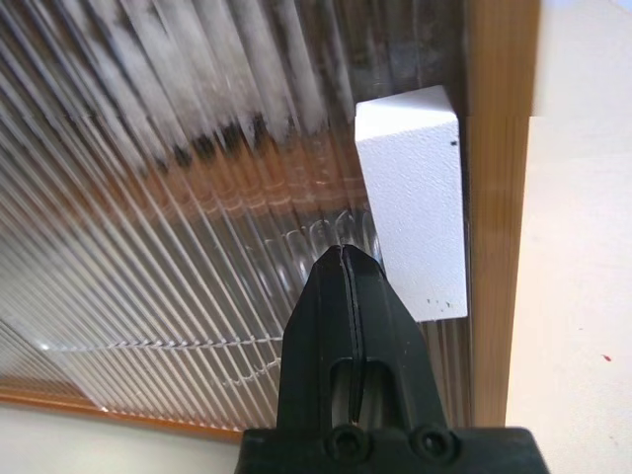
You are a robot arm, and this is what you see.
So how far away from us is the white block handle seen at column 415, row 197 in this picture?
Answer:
8.0 centimeters
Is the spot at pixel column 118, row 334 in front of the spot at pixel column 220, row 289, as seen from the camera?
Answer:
nope
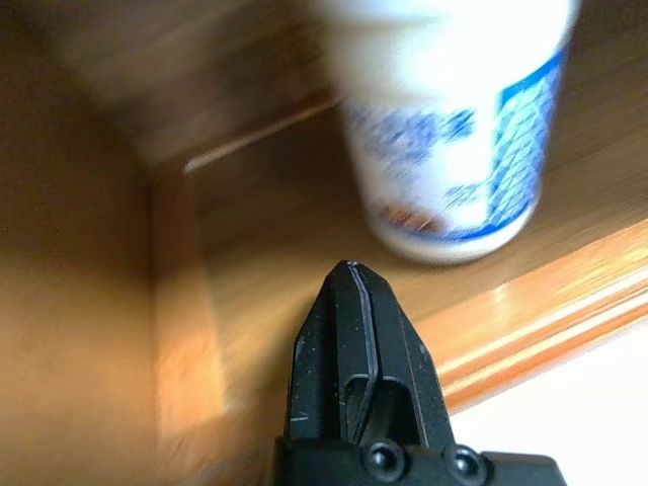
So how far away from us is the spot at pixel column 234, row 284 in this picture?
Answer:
14.9 centimeters
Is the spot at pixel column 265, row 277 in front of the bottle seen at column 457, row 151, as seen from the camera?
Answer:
nope
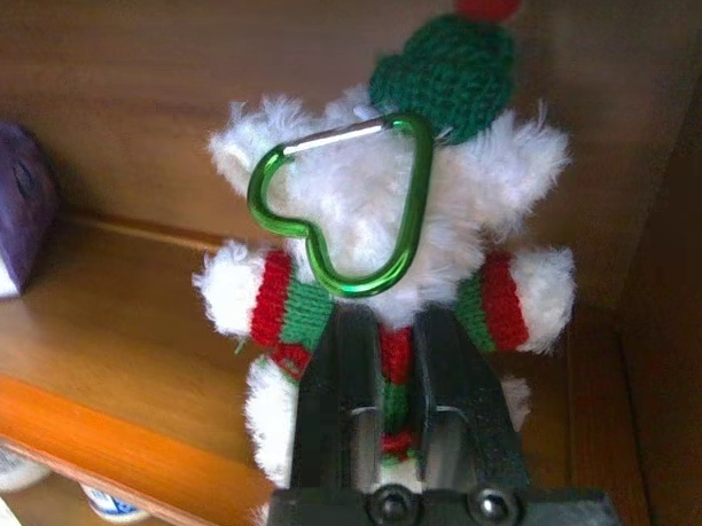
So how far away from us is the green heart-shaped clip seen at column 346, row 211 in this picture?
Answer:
8.4 centimeters
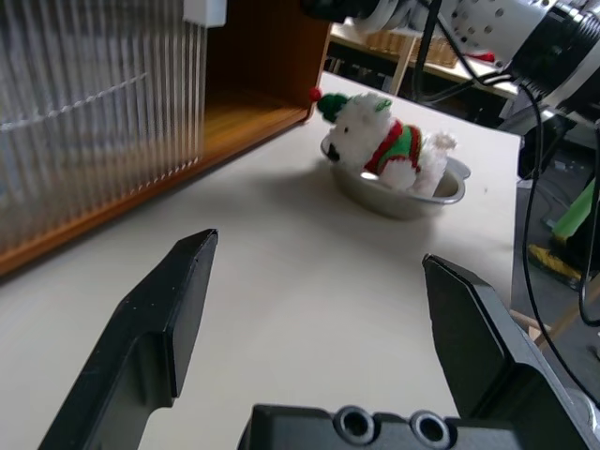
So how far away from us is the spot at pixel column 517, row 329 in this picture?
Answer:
7.6 centimeters
